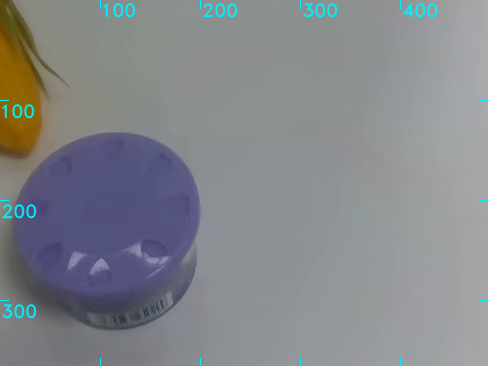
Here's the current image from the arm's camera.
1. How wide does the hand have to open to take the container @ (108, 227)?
75 millimetres
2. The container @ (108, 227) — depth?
359 millimetres
